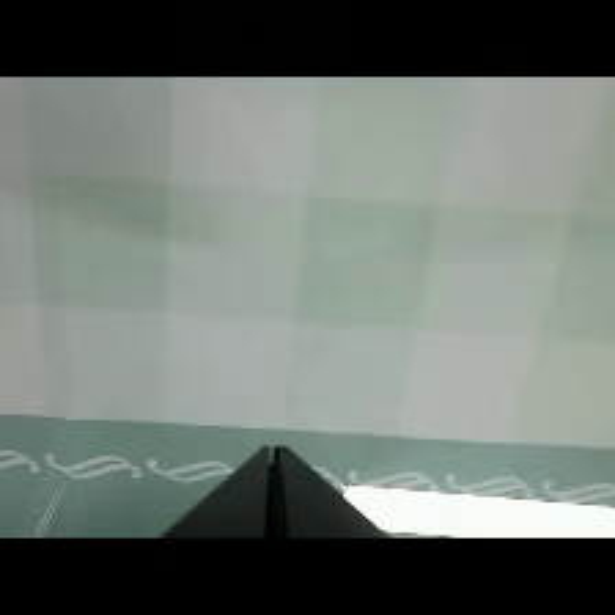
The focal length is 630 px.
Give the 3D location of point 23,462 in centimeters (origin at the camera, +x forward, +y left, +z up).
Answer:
(23.2, 9.0, -4.5)

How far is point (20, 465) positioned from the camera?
0.762 feet

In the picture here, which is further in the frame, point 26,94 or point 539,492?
point 539,492

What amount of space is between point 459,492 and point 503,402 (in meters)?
0.04

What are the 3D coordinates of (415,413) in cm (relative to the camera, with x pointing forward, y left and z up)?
(22.9, -5.4, -2.6)

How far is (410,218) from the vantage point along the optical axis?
197 mm

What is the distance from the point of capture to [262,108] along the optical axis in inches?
7.03

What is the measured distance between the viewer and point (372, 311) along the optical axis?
21.0 centimetres

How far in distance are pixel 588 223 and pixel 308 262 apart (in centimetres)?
9.0

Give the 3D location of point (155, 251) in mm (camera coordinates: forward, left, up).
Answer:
(197, 35, 28)

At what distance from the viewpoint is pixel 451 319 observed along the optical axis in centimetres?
21.2

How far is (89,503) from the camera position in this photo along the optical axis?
0.793 ft

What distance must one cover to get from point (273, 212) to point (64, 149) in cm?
6.3

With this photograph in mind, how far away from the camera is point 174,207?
0.625ft

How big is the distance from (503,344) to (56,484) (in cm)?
17.0

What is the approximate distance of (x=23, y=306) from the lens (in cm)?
20.2

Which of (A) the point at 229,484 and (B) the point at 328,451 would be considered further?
(B) the point at 328,451

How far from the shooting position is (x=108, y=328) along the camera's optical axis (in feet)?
0.68

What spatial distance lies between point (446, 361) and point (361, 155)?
7.8 centimetres

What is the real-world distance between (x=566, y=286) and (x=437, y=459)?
0.256 feet
